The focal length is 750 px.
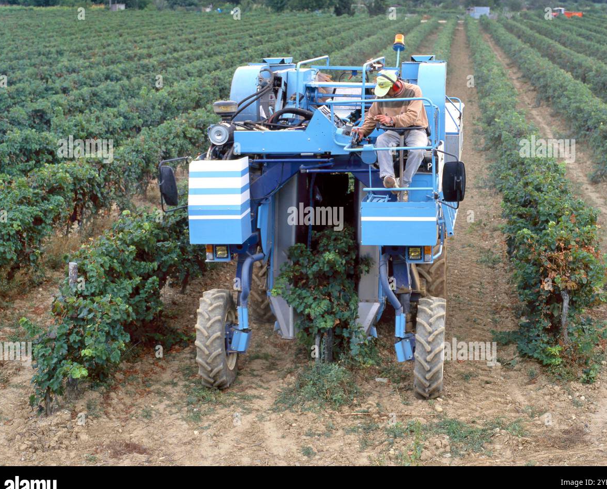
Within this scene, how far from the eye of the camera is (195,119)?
16.2 metres

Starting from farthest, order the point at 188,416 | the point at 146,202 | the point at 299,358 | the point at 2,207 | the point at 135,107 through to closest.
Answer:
the point at 135,107
the point at 146,202
the point at 2,207
the point at 299,358
the point at 188,416

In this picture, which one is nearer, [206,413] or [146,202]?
[206,413]

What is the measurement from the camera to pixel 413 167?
692cm

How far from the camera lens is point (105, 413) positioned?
6.78m

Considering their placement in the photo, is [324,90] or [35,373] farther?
[324,90]

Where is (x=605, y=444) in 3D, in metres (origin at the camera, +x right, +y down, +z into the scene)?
(2.43, 1.61, 5.97)

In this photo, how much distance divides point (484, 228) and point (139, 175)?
612 cm

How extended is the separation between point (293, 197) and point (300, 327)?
4.40 ft

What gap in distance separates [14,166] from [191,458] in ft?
30.4

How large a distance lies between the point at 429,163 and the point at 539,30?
5501cm

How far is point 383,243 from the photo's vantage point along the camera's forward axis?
6.47m

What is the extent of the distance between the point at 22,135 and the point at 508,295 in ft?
30.6

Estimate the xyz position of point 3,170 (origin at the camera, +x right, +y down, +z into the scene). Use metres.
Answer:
(-5.42, -1.33, 13.57)

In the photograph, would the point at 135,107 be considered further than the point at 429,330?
Yes

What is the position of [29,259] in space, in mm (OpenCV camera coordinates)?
(-3619, 191, 9920)

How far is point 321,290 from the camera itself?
738 centimetres

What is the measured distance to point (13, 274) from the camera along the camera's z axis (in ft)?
32.6

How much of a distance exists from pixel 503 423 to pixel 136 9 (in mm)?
80522

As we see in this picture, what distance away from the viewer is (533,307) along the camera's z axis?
8.07 meters

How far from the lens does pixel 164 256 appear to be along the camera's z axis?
8.47 metres

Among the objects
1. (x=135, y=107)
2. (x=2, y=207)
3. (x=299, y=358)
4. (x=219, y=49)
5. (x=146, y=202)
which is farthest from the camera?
(x=219, y=49)

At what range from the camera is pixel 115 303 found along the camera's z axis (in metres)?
7.00
